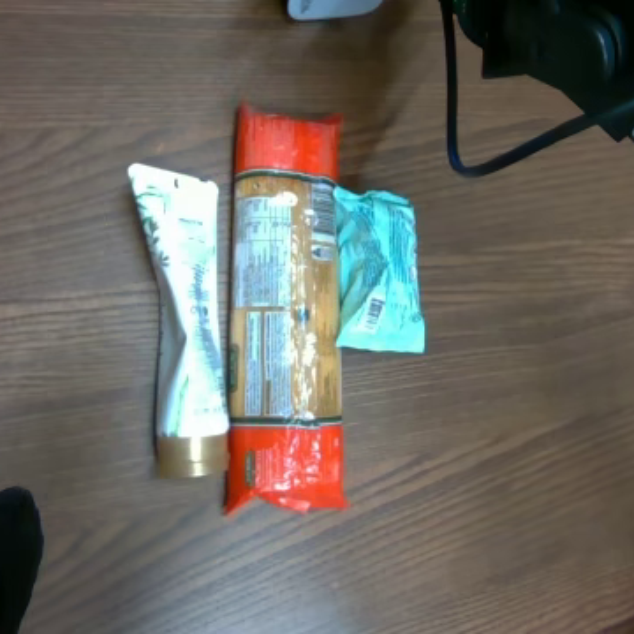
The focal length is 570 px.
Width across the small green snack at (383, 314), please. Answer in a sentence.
For the small green snack at (383, 314), the width is 6.0cm.
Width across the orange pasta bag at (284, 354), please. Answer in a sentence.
For the orange pasta bag at (284, 354), the width is 7.9cm.
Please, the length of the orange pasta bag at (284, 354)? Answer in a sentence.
At full length, the orange pasta bag at (284, 354) measures close to 28.5cm.
